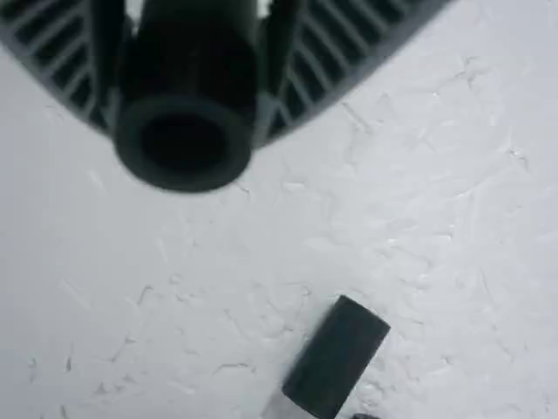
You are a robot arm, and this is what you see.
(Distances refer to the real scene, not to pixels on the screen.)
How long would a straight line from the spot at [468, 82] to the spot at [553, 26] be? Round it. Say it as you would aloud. five centimetres
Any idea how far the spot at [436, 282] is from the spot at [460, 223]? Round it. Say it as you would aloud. four centimetres
